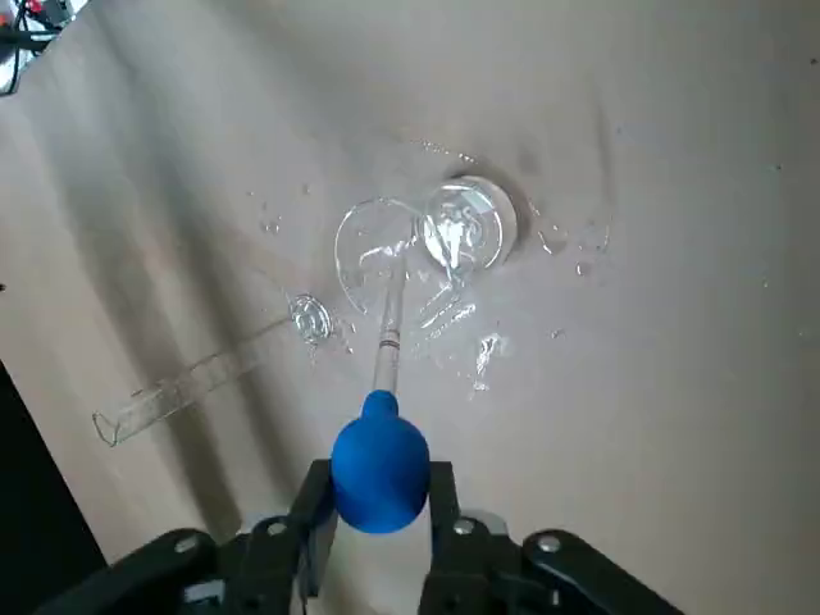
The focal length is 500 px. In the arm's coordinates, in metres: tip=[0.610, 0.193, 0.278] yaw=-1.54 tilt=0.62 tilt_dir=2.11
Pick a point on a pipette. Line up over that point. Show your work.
Pipette: at (383, 423)
Spot straight below the gripper: (598, 258)
Gap right in the picture ≈ 0.001 m
Gap up in the picture ≈ 0.023 m, ignoring height (the point only appears below the landing spot because of the viewpoint)
Picture right, in the arm's axes = (cos(yaw), sin(yaw)) = (cos(-1.54), sin(-1.54)) = (0.031, -1.000)
Picture up, in the arm's axes = (-sin(yaw), cos(yaw)) = (1.000, 0.031)
Move = gap right × picture right + gap up × picture up = 0.001 × (0.031, -1.000) + 0.023 × (1.000, 0.031) = (0.023, 0.000) m
Target = tip + move = (0.610, 0.193) + (0.023, 0.000) = (0.633, 0.193) m
Distance to move = √(0.023² + 0.000²) = 0.023 m
Lined up before the move (within 0.02 m)? 0.023 ≥ 0.02, so no
